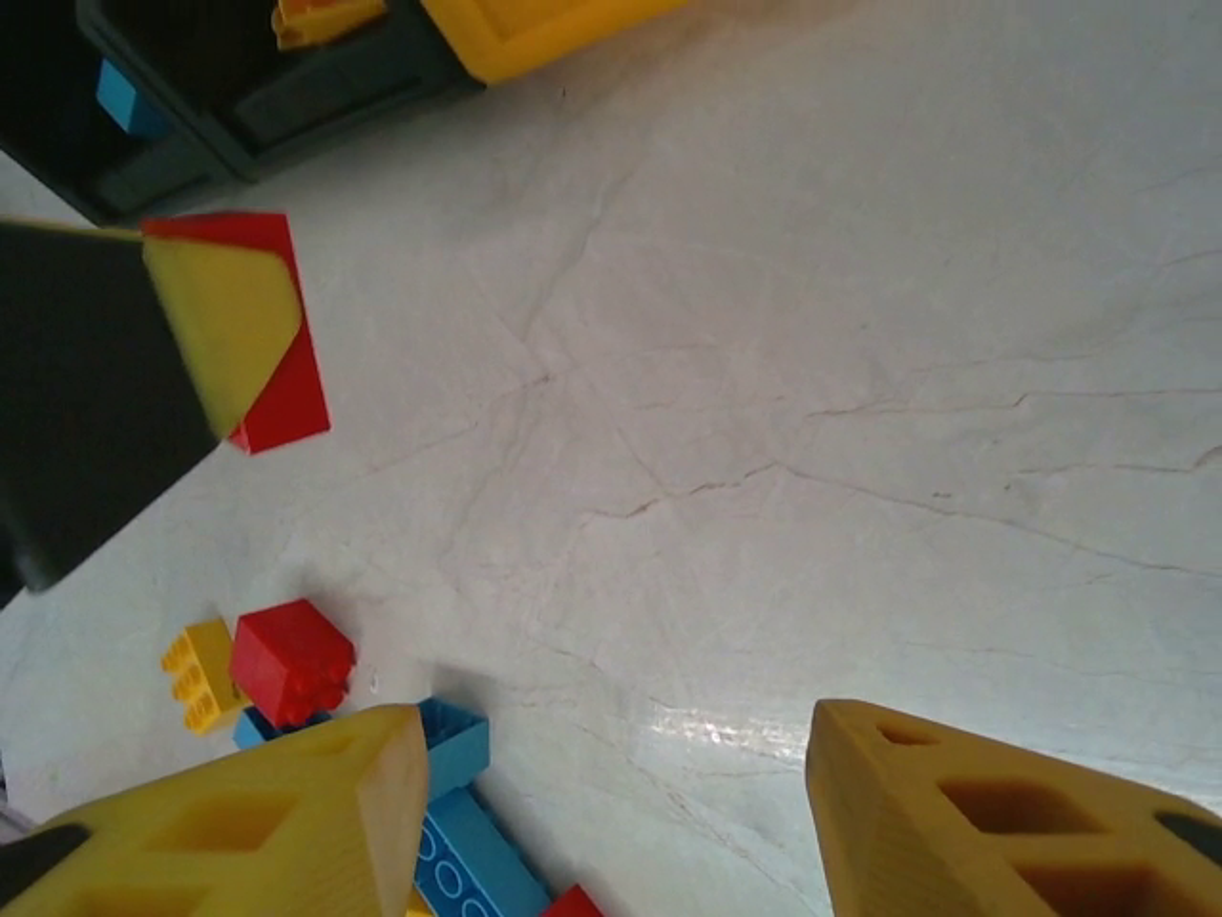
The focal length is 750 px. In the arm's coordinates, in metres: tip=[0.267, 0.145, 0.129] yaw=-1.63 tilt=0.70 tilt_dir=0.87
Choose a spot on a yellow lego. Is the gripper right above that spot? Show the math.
Yellow lego: pixel (197, 658)
Spot straight below the gripper: (874, 572)
Gap right in the picture ~ -0.319 m
Gap up in the picture ~ -0.075 m
Picture right, in the arm's axes = (cos(yaw), sin(yaw)) = (cos(-1.63), sin(-1.63)) = (-0.059, -0.998)
Picture up, in the arm's axes = (-sin(yaw), cos(yaw)) = (0.998, -0.059)
Move = gap right * picture right + gap up * picture up = -0.319 * (-0.059, -0.998) + (-0.075) * (0.998, -0.059) = (-0.056, 0.323) m
Goal = tip + move = (0.267, 0.145) + (-0.056, 0.323) = (0.211, 0.468) m
Distance to move = sqrt((-0.056)**2 + 0.323**2) = 0.328 m
Lined up (within 0.02 m)? 0.328 >= 0.02, so no
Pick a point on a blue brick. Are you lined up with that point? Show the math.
Blue brick: pixel (455, 734)
Spot straight below the gripper: (874, 572)
Gap right in the picture ~ -0.144 m
Gap up in the picture ~ -0.073 m
Picture right, in the arm's axes = (cos(yaw), sin(yaw)) = (cos(-1.63), sin(-1.63)) = (-0.059, -0.998)
Picture up, in the arm's axes = (-sin(yaw), cos(yaw)) = (0.998, -0.059)
Move = gap right * picture right + gap up * picture up = -0.144 * (-0.059, -0.998) + (-0.073) * (0.998, -0.059) = (-0.064, 0.148) m
Goal = tip + move = (0.267, 0.145) + (-0.064, 0.148) = (0.203, 0.293) m
Distance to move = sqrt((-0.064)**2 + 0.148**2) = 0.161 m
Lined up (within 0.02 m)? 0.161 >= 0.02, so no
